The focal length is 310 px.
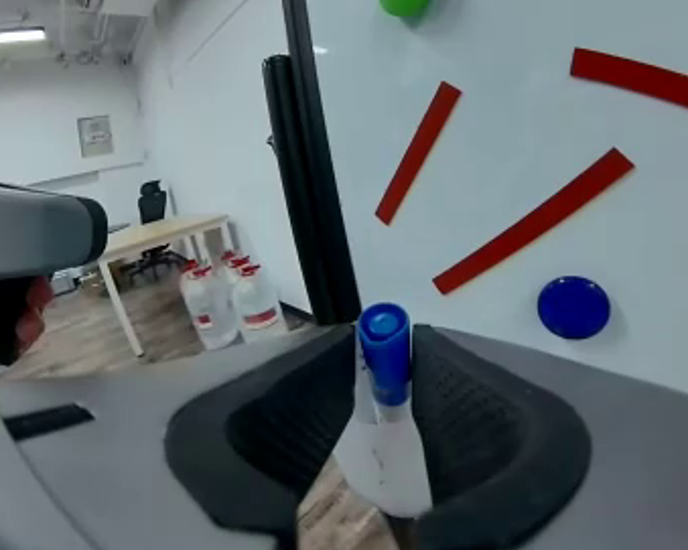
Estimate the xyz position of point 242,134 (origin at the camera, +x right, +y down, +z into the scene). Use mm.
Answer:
(-701, -889, 1861)

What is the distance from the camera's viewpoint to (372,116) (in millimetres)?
138

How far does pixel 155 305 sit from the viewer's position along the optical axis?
2902mm

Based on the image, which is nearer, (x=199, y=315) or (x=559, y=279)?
(x=559, y=279)

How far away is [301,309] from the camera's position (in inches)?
85.74

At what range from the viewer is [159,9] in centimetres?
226.8

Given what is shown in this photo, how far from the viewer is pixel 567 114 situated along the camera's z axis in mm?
81

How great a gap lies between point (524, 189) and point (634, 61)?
0.206 ft

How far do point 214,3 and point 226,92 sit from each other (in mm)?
711

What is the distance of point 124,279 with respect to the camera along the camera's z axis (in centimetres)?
361.7

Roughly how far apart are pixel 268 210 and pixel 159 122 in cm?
245.7

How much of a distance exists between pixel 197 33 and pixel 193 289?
6.438 ft

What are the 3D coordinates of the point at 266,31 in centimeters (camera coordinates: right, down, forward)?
(-48.1, -130.4, 133.4)

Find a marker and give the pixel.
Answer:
(386, 417)

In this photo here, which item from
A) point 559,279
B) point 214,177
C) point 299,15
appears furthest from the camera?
point 214,177

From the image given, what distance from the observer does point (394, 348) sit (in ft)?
0.36

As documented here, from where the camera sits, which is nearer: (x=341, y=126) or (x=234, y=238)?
(x=341, y=126)

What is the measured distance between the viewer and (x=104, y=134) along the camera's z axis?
3.40 metres
